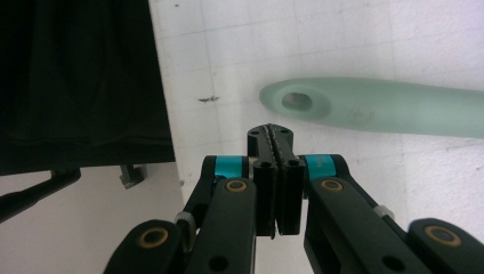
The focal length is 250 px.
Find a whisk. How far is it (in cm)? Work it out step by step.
Position in the image: (377, 105)
Edge pixels: (370, 130), (374, 79)
Apparent size = sqrt((374 - 370)^2 + (130 - 79)^2) = 51 px
Physical size: about 2.3 cm
Depth = focal length * physical size / apparent size = 250 * 2.3 / 51 = 11.3 cm
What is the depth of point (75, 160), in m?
0.382
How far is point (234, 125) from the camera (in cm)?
13.6
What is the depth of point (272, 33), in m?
0.131
